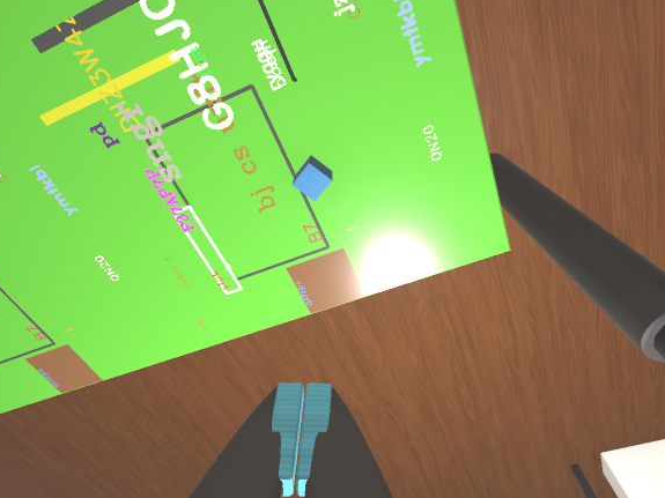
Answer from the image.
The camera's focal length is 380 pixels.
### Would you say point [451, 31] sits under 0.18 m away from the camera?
No.

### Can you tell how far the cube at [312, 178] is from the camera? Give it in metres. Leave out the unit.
0.353

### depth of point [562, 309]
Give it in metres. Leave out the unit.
1.228

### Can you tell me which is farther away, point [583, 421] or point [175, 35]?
point [583, 421]

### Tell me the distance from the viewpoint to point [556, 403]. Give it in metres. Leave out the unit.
1.448

